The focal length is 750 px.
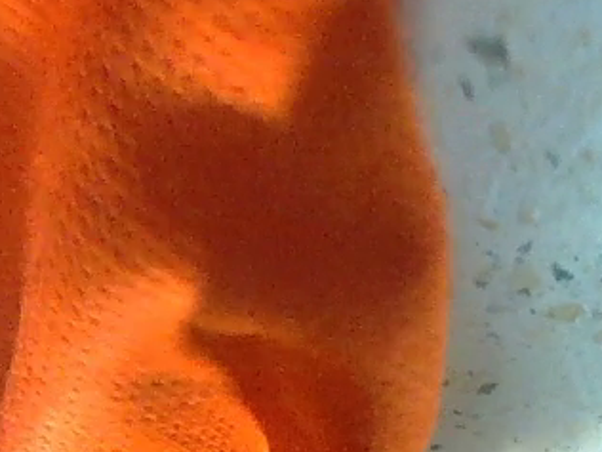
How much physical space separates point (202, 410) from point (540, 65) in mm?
55

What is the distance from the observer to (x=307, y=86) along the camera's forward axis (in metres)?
0.08

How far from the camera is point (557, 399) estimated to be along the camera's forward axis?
94mm

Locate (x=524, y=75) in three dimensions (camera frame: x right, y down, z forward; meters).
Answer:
(0.023, -0.015, 0.078)

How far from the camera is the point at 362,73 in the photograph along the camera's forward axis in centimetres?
7.6

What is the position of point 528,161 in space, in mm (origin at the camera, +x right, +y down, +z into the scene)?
(25, -7, 82)

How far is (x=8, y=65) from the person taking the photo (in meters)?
0.08

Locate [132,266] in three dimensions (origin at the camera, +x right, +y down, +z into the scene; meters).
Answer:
(-0.018, 0.004, 0.082)

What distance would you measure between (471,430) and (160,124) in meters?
0.06

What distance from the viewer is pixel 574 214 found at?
3.31 inches

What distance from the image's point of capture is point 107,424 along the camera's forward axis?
91 millimetres

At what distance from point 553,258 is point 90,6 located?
5.7cm

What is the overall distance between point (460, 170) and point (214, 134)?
27mm

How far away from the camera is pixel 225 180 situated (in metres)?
0.08

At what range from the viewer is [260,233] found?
0.08 m

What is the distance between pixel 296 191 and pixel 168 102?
16 mm

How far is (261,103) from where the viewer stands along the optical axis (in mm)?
77
